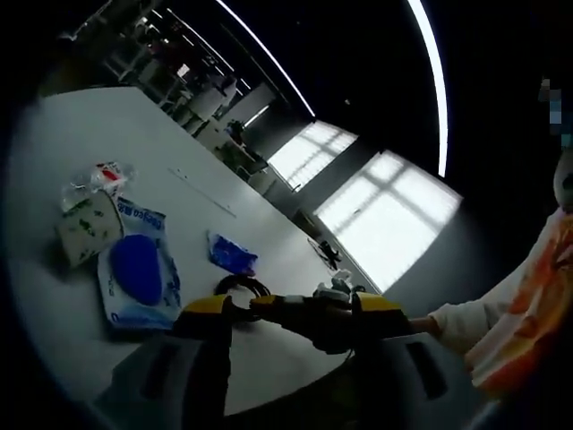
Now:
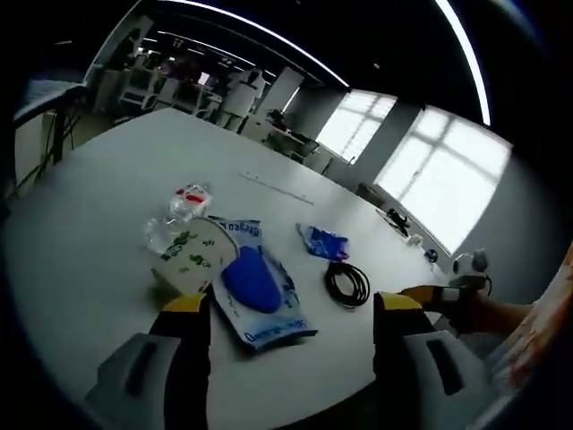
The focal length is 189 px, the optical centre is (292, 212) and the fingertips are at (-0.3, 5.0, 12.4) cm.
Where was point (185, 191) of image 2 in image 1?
[104, 166]
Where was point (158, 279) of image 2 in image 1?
[58, 236]
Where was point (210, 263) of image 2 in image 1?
[95, 233]
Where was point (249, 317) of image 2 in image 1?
[122, 301]
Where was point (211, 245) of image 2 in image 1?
[100, 217]
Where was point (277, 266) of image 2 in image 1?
[169, 262]
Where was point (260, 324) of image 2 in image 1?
[130, 310]
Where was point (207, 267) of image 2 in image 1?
[91, 235]
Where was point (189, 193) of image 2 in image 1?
[107, 168]
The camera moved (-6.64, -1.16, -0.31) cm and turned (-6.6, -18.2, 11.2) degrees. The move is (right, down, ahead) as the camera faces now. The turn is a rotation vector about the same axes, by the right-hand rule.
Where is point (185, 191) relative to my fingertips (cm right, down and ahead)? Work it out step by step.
In image 1: (104, 166)
Lens distortion: too large to triangulate
Depth ≈ 23.8 cm
Right of the camera ≈ -15.2 cm
Down from the camera ≈ -3.1 cm
From the fingertips = (right, down, depth) - fingertips = (-15.2, -3.1, 23.8) - (-0.3, 5.0, 12.4) = (-14.9, -8.1, 11.4) cm
If I closed now, would that point be between the fingertips? no
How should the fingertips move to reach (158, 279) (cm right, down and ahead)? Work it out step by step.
In image 1: (58, 236)
Lens distortion: too large to triangulate
Depth ≈ 14.1 cm
Right of the camera ≈ -12.9 cm
Down from the camera ≈ 6.4 cm
From the fingertips = (right, down, depth) - fingertips = (-12.9, 6.4, 14.1) - (-0.3, 5.0, 12.4) = (-12.6, 1.4, 1.7) cm
If I closed now, would that point be between the fingertips? no
